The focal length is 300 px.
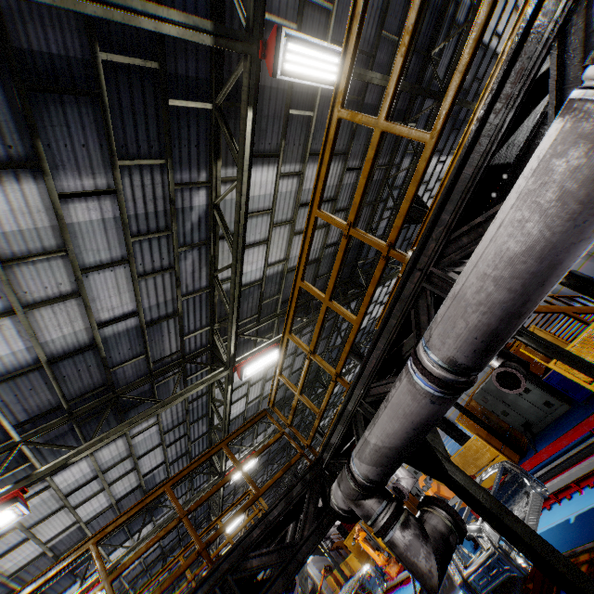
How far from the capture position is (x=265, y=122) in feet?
21.8

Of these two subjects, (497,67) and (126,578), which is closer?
(497,67)

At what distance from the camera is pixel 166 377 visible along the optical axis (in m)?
8.84

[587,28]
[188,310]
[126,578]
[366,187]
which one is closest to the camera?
[587,28]

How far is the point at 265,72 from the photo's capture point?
19.7 ft

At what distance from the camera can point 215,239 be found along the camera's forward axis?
7.18m

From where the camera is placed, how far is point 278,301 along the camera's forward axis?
10.9 meters

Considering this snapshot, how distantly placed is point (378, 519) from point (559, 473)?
268 inches

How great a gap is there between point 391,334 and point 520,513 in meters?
5.35

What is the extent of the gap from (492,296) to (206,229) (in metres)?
6.38

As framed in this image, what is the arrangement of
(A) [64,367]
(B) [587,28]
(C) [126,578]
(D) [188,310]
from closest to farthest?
(B) [587,28] < (A) [64,367] < (D) [188,310] < (C) [126,578]

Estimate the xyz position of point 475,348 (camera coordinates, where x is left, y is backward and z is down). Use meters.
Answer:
(-1.25, -2.08, 0.36)

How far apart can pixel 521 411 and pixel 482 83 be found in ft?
45.8

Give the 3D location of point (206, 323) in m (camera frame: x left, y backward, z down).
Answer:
(2.69, -8.84, 0.79)

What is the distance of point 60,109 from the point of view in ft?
13.8

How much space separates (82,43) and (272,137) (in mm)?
3776

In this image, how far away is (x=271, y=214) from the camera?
8.26m

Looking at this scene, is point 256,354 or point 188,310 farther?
point 256,354

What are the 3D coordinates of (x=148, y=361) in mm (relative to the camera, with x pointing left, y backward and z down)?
(3958, -7891, 1714)

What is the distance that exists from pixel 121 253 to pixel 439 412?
20.0 ft

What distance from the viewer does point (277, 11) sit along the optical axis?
555cm

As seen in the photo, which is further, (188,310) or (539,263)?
(188,310)

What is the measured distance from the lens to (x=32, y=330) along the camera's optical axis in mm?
5453
